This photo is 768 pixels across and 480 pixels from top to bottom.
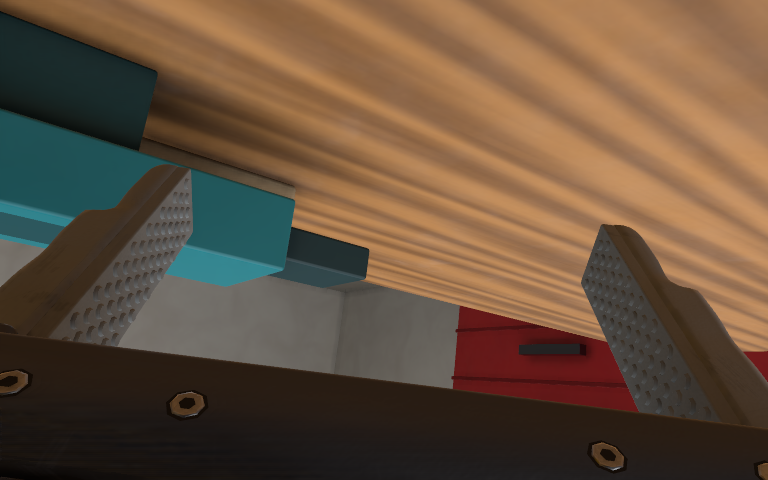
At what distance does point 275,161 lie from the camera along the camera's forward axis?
0.403 metres

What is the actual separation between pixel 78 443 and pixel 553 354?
2319 millimetres

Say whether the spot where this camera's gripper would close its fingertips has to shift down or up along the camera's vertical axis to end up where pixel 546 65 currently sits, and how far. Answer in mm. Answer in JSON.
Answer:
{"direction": "up", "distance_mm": 73}

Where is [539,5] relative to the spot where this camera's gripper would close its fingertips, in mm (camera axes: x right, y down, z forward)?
(56, -85, 58)

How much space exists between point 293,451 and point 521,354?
2.417m

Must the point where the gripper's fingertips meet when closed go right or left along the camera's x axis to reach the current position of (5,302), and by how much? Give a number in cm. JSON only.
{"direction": "left", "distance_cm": 6.7}

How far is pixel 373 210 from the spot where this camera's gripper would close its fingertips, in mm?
317

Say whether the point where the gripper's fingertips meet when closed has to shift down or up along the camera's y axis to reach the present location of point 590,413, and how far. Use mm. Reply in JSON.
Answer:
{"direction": "down", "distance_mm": 26}

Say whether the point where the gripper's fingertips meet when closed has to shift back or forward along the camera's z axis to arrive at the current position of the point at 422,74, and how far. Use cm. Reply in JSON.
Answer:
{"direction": "forward", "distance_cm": 11.3}

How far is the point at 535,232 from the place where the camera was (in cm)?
48.5

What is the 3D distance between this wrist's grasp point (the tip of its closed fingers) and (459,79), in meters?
0.138

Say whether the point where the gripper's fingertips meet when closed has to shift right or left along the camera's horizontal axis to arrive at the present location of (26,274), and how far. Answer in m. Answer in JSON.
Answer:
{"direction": "left", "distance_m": 0.068}

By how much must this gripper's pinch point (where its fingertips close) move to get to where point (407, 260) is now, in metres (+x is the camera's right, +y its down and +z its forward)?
(0.022, 0.025, 0.465)

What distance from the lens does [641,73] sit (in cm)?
25.5

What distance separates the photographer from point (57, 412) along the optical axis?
0.066m

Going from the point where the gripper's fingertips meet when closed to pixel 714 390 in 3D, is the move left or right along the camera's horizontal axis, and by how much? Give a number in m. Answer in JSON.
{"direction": "right", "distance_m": 0.056}

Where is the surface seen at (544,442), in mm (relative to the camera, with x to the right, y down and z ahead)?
(19, 25, 72)

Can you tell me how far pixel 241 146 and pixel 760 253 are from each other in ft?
1.335

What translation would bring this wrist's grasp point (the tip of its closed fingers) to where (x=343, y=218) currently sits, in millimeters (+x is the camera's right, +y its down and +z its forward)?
(-38, -15, 347)

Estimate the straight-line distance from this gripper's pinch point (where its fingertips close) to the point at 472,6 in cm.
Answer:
11.1
